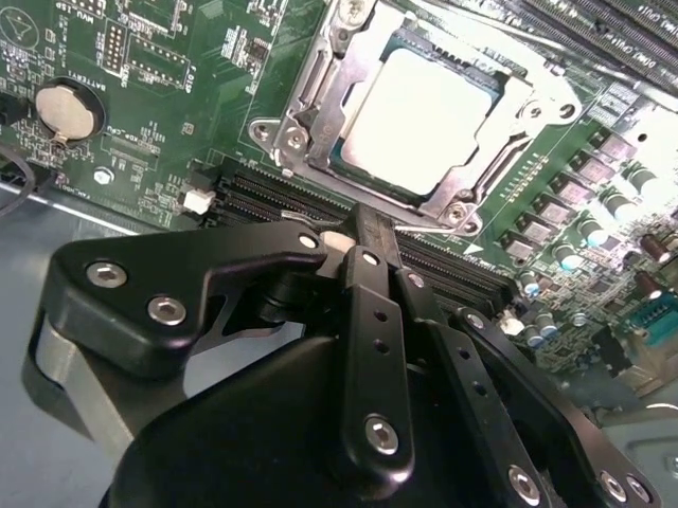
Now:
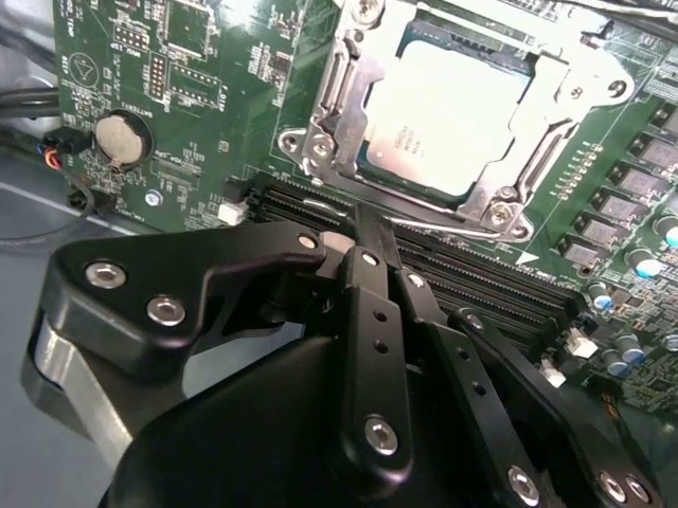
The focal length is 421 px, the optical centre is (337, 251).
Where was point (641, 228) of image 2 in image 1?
[568, 228]
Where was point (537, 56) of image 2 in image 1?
[508, 76]
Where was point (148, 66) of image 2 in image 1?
[104, 34]
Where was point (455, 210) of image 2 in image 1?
[417, 207]
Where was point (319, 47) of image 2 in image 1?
[300, 38]
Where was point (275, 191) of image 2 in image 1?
[242, 178]
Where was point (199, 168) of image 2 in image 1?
[158, 149]
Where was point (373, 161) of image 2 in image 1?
[346, 158]
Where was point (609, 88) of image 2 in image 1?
[561, 109]
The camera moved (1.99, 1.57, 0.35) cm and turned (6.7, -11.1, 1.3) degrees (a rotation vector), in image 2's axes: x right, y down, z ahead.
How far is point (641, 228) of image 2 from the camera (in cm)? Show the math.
Match in image 1: (568, 228)
Lens distortion: small
Without the rotation = (568, 228) rotated by (-6.7, 11.1, -1.3) degrees = (688, 271)
Shift in x = 688 - 641 = 47 px
Pixels from centre = 688 - 337 = 351 px
Depth = (focal length * move right - pixels from centre * move ahead) / shift = (421 * 1.99 - 351 * 0.35) / 47 = (837.79 - 122.85) / 47 = 714.94 / 47 = 15.2 cm
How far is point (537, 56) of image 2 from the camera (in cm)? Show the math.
Match in image 1: (508, 76)
Lens distortion: small
Without the rotation = (508, 76) rotated by (-6.7, 11.1, -1.3) degrees = (598, 112)
Shift in x = 598 - 537 = 61 px
Pixels from centre = 598 - 337 = 261 px
Depth = (focal length * move right - pixels from centre * move ahead) / shift = (421 * 1.99 - 261 * 0.35) / 61 = (837.79 - 91.35) / 61 = 746.44 / 61 = 12.2 cm
